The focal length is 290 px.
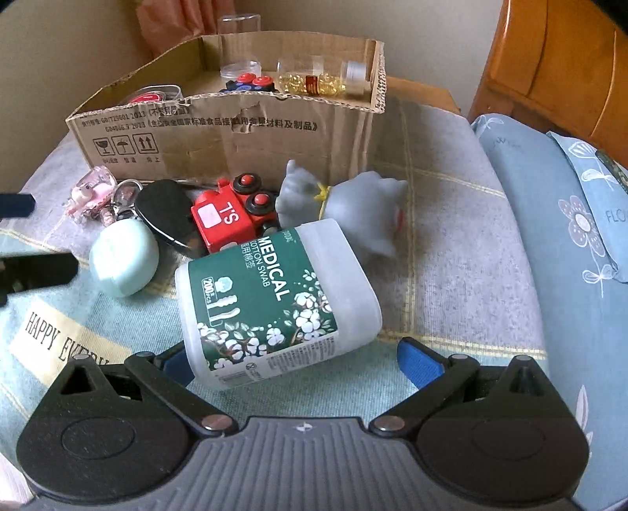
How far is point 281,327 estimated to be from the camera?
0.373 ft

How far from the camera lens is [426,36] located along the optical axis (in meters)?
0.593

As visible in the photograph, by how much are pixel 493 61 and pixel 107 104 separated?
2.560 ft

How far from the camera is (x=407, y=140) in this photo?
263 mm

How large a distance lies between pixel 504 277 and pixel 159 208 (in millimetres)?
253

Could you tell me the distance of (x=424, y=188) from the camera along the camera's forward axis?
223 mm

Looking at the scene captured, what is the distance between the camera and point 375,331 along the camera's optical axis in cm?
12.2

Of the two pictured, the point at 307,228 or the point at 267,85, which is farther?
the point at 267,85

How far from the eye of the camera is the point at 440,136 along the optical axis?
0.273 metres

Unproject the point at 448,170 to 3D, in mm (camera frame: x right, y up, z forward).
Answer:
(136, 94, 240)

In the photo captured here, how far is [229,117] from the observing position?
0.513 feet

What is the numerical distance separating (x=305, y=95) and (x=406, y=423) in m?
0.306

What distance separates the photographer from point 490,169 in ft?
0.818

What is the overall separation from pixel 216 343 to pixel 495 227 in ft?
0.733

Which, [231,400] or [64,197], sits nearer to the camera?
[231,400]

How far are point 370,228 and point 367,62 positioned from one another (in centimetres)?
28.6

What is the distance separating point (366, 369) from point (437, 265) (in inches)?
3.43

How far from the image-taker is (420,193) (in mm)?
219

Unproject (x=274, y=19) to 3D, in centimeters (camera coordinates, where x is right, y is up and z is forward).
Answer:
(-9.0, 78.0, 66.0)

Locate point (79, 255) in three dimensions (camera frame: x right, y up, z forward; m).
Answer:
(-0.175, 0.011, 0.180)

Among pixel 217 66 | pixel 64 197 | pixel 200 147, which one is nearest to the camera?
pixel 200 147

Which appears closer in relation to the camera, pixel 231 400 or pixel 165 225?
pixel 231 400

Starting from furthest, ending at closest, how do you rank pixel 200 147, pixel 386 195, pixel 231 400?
pixel 200 147
pixel 386 195
pixel 231 400
